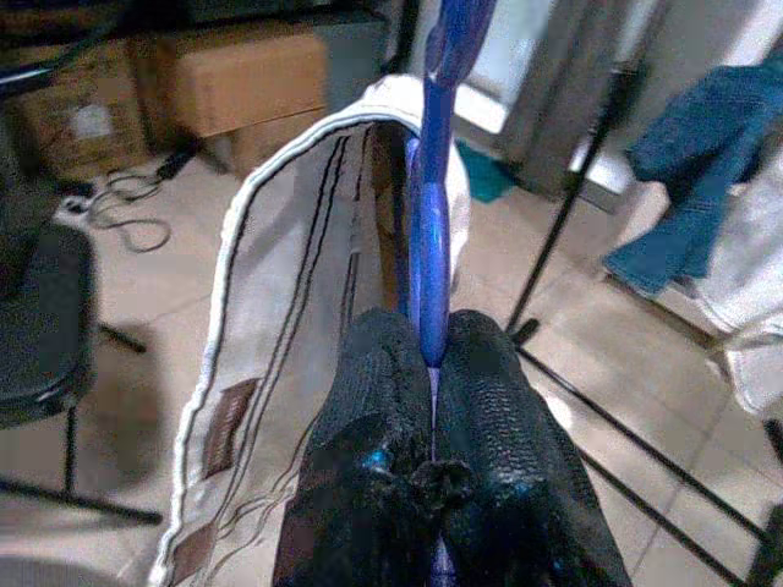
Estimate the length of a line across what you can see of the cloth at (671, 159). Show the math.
True span: about 13.8 cm
Edges: (636, 142), (729, 186)
Span in the image = sqrt((729 - 636)^2 + (186 - 142)^2) = 103 px
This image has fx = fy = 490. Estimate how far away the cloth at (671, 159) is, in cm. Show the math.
Distance = focal length * true span / span in the image = 490 * 13.8 / 103 = 65.7 cm
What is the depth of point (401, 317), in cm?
8.3
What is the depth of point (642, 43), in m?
0.741
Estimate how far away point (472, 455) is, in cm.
6.3
